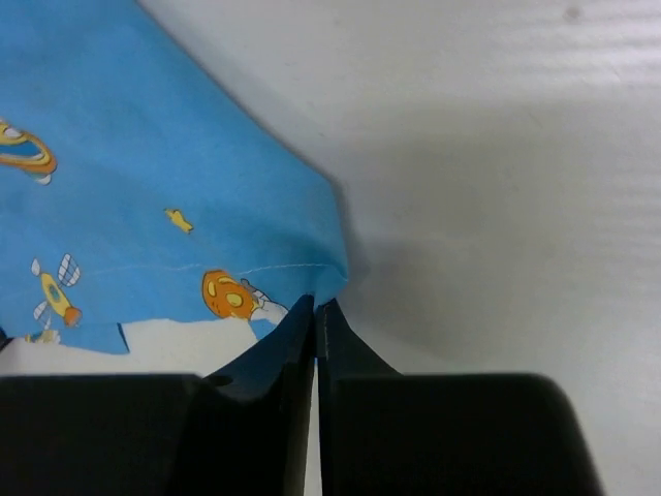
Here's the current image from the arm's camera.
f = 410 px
Q: distance between the surface at (163, 277) and the surface at (196, 348)?
Answer:
The vector from the surface at (163, 277) to the surface at (196, 348) has a length of 40 mm.
The surface at (196, 348) is how far from the camera?
Answer:
The estimated depth of the surface at (196, 348) from the camera is 201 mm.
Guess how far the surface at (516, 36) is from the lens.
Answer:
The distance from the camera to the surface at (516, 36) is 103 mm.
Find the depth of the surface at (292, 257).
Answer:
The range from the camera to the surface at (292, 257) is 149 mm.
is the camera less than 300 mm away from the surface at (163, 277)
Answer yes or no.
Answer:
Yes
I need to know which of the surface at (31, 342) and the surface at (584, 229) is farther from the camera.
Answer:
Of the surface at (31, 342) and the surface at (584, 229), the one with the larger depth is the surface at (31, 342).
Now find how far the surface at (31, 342) is from the surface at (584, 229).
Answer:
The distance of the surface at (584, 229) from the surface at (31, 342) is about 333 mm.
